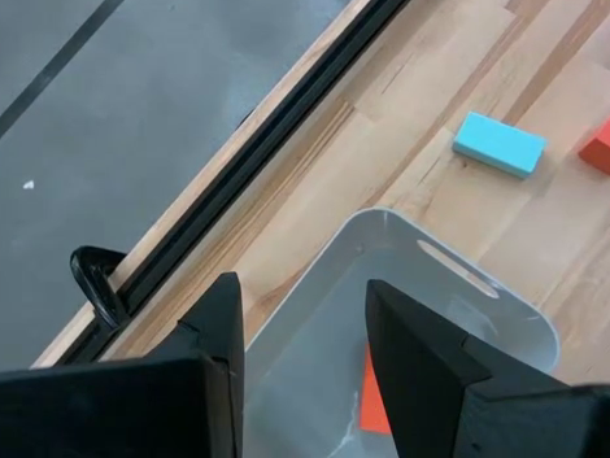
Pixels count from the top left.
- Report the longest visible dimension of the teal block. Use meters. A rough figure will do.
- 0.06 meters
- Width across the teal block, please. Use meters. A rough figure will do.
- 0.03 meters
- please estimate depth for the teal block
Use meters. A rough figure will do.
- 0.32 meters
